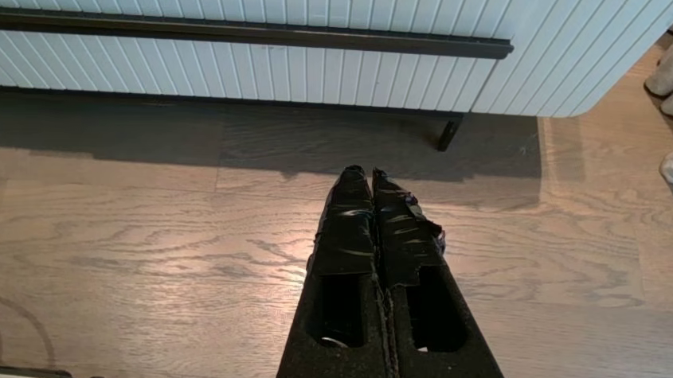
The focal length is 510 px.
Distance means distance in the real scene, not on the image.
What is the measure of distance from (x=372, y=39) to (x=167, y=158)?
38.3 centimetres

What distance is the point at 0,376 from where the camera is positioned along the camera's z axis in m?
0.406

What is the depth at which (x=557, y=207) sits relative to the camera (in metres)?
0.758

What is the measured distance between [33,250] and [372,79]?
0.522 m

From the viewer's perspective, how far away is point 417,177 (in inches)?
30.22

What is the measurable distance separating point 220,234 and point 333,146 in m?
0.213

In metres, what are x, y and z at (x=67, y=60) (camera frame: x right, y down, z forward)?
(-0.320, -0.153, 0.608)

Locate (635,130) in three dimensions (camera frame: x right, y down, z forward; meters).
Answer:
(0.463, -0.091, 0.813)

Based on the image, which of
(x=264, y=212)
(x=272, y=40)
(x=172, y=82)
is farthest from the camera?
(x=264, y=212)

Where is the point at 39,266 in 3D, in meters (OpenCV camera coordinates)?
(-0.413, 0.109, 0.694)

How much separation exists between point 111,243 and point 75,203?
87mm

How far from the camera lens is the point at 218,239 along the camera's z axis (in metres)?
0.719

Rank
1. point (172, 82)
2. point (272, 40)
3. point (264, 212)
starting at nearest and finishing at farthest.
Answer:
point (272, 40)
point (172, 82)
point (264, 212)

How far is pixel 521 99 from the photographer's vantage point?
637 mm

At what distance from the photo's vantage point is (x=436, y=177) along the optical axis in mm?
769

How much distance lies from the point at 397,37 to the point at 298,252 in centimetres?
32.5

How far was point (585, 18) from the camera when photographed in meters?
0.513

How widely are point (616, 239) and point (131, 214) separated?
0.697 meters

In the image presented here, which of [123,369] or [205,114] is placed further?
[205,114]

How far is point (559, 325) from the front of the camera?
69.1cm

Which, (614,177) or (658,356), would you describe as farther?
(614,177)

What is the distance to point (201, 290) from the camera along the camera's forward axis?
2.260 feet

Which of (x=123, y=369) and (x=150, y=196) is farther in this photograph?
(x=150, y=196)
